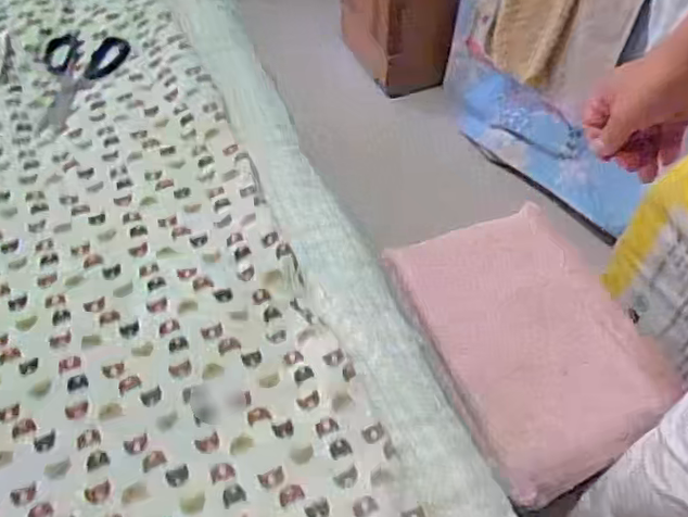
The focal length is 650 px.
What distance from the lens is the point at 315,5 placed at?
2042 millimetres

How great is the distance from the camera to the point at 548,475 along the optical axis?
0.661 metres

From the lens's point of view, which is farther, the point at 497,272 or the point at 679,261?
the point at 679,261

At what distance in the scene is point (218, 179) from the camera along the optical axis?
0.683m

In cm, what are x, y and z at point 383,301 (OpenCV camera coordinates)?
(3.7, 4.0, 61.1)

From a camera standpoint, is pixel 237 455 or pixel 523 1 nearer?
pixel 237 455

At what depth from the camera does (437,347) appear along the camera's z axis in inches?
29.51

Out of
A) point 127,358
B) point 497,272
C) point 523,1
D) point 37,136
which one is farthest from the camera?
point 523,1

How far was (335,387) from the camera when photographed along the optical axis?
0.540 metres

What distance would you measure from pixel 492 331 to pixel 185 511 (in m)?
0.418

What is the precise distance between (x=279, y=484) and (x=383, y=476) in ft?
0.258

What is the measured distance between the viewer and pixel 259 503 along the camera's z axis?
1.572 ft

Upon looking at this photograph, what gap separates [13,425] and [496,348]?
0.496 metres

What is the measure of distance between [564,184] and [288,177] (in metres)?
0.835

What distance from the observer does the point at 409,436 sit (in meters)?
0.518

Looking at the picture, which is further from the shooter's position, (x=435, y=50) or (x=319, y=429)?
(x=435, y=50)

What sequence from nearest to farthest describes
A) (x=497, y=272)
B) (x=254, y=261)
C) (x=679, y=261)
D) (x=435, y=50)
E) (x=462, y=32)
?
(x=254, y=261)
(x=497, y=272)
(x=679, y=261)
(x=462, y=32)
(x=435, y=50)

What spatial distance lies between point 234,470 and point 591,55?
1012 millimetres

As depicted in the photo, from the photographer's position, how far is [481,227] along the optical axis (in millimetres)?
875

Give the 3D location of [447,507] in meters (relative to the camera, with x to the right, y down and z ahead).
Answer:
(0.077, 0.185, 0.482)

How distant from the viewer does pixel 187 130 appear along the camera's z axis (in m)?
0.731

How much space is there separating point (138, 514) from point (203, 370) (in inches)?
4.73

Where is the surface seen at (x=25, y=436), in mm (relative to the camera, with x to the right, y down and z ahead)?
(-253, 141, 515)
